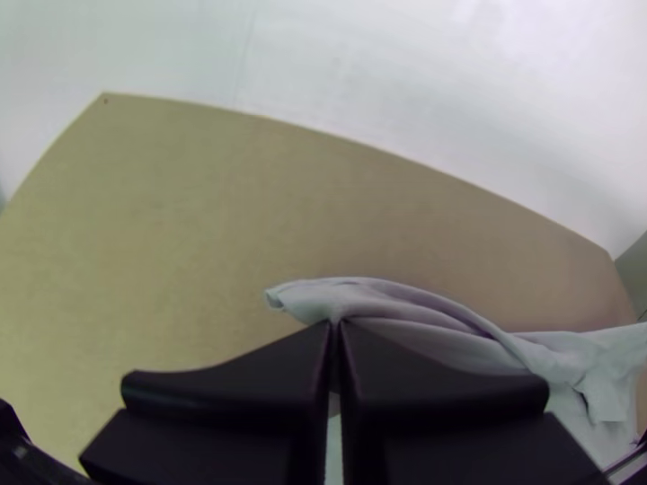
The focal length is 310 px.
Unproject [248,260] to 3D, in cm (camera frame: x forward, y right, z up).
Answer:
(25.9, -6.4, -1.6)

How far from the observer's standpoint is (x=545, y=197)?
1.764 feet

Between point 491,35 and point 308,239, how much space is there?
1.225ft

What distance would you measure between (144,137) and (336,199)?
0.239m

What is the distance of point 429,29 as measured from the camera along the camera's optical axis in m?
0.316

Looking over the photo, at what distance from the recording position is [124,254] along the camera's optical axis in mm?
221

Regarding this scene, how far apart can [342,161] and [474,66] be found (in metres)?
0.241

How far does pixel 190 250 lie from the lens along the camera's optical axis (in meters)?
0.245

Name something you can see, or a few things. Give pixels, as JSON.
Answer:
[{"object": "bunched fabric", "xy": [410, 310]}]

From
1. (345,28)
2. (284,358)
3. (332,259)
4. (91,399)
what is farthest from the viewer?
(345,28)

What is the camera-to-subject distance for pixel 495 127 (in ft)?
1.400

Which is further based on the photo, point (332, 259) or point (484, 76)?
point (484, 76)

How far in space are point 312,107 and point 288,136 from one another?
0.067 metres

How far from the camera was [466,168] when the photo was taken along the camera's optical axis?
1.606 ft

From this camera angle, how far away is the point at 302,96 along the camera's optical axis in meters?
0.398

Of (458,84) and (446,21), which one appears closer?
(446,21)

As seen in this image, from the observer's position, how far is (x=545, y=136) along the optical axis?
16.87 inches

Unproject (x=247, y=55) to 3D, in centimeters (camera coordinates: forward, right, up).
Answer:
(34.4, -10.1, 24.5)
